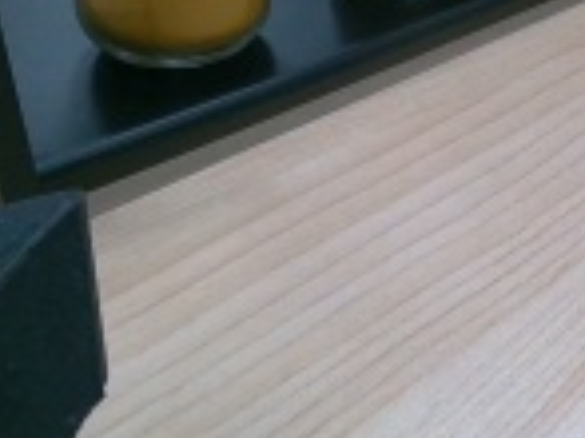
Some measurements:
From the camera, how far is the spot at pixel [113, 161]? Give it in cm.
27.6 centimetres
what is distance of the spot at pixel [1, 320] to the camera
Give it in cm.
7.8 centimetres
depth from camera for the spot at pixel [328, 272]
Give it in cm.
24.6 centimetres
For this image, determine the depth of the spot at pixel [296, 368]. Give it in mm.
219 millimetres
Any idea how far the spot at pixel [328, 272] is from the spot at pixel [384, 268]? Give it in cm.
1.6 centimetres
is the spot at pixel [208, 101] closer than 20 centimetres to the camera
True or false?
false
